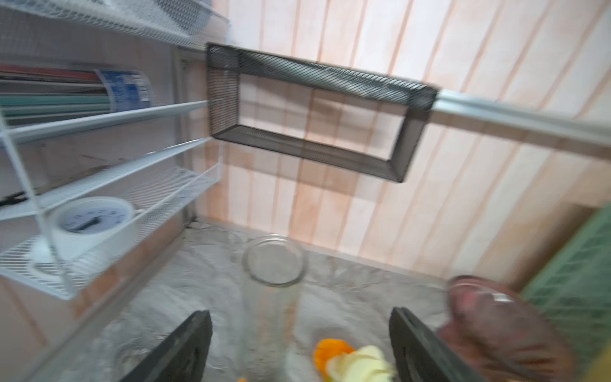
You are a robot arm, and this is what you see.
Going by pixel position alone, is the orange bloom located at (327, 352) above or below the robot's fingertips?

below

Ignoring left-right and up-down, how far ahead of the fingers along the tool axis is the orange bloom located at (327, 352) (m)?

0.117 meters

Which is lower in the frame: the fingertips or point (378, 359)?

point (378, 359)

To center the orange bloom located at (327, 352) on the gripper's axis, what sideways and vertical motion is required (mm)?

40 millimeters right, 240 millimeters down

